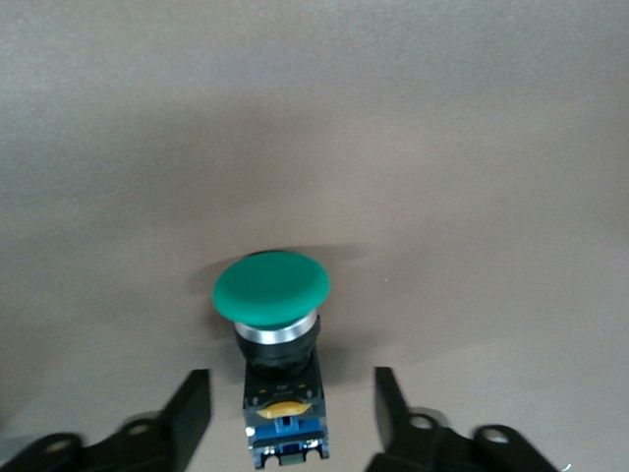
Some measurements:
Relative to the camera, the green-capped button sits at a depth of 0.12 m.
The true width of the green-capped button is 0.04 m.
